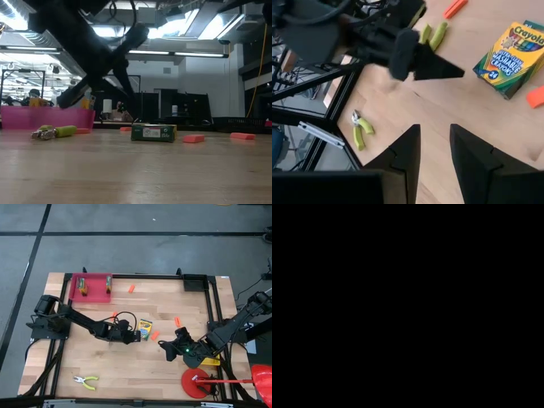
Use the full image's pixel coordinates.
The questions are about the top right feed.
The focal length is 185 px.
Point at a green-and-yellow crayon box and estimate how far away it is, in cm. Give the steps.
Location: (522, 51)
Edges: (500, 37), (537, 70)
Size in pixels = √((537 − 500)² + (70 − 37)²) = 50 px
True size ≈ 7.6 cm
Distance = focal length × true size ÷ size in pixels = 185 × 7.6 ÷ 50 = 28.1 cm
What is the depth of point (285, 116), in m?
0.526
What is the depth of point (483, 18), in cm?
35.2
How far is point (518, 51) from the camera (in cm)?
26.7
